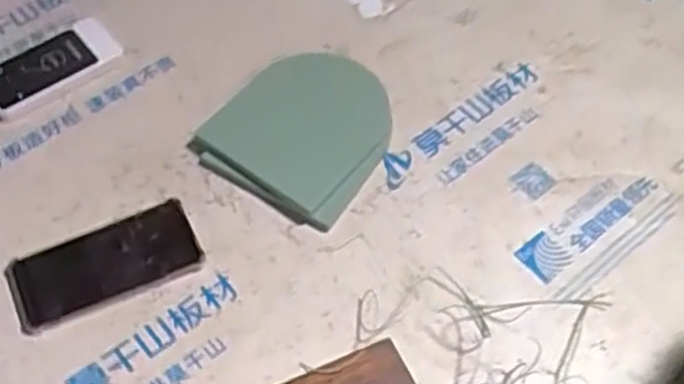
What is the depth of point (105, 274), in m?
0.703
